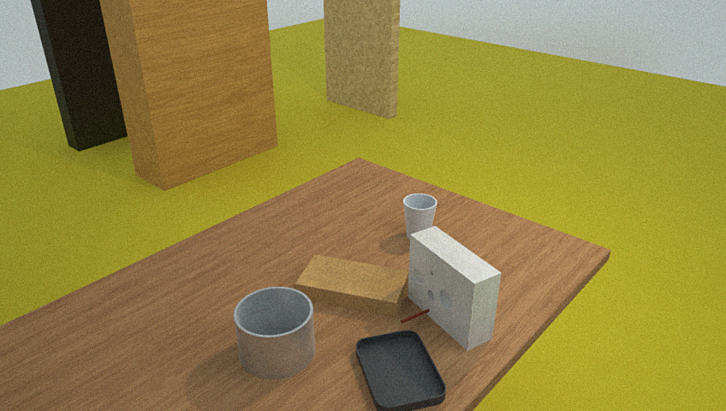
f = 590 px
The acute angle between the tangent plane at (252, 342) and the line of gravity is 0 degrees.
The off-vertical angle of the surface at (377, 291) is 90 degrees.
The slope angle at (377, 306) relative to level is 90 degrees.
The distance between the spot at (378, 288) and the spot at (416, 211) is 231 mm.
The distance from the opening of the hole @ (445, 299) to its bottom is 8 mm.
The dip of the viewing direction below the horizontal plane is 29 degrees.
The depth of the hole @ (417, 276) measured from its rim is 4 mm.
